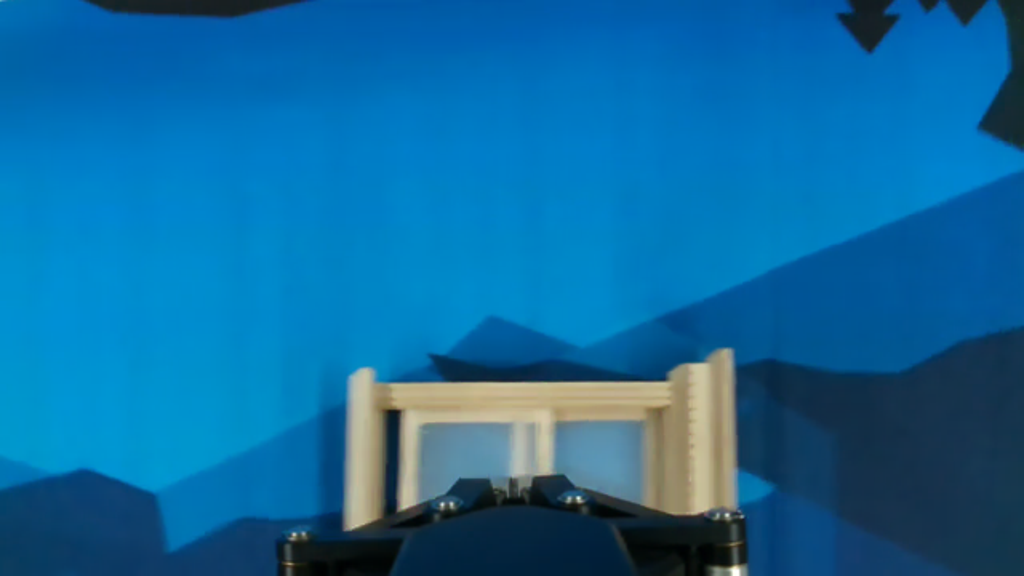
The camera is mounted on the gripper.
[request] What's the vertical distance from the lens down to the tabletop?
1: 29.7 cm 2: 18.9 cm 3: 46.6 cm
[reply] 1
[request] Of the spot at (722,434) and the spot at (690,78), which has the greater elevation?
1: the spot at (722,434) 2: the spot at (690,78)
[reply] 1
